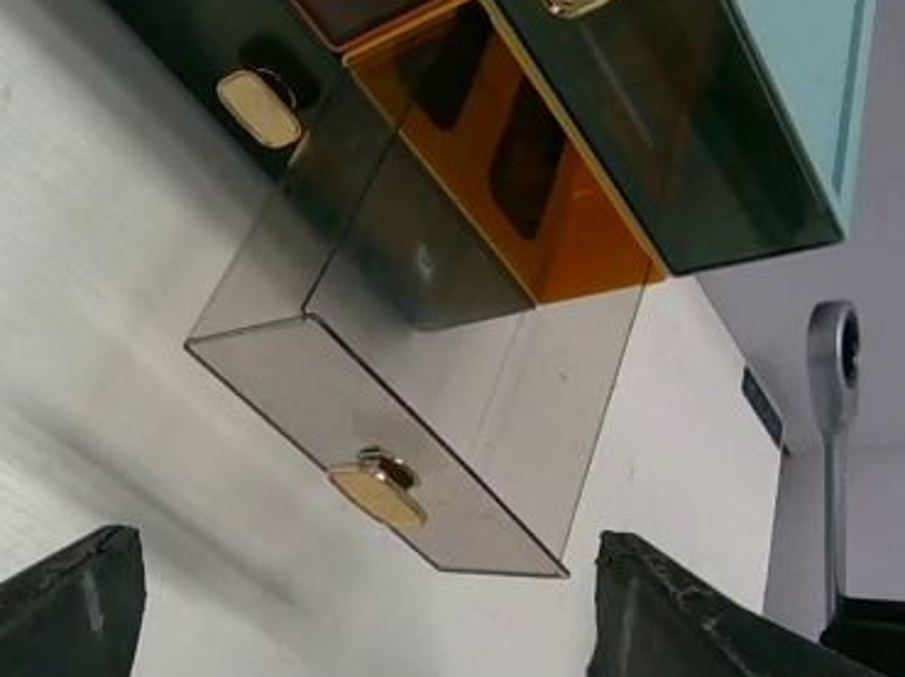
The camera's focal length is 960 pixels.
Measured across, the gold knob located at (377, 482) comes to 0.02 m.
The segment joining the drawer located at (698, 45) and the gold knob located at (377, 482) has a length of 0.19 m.
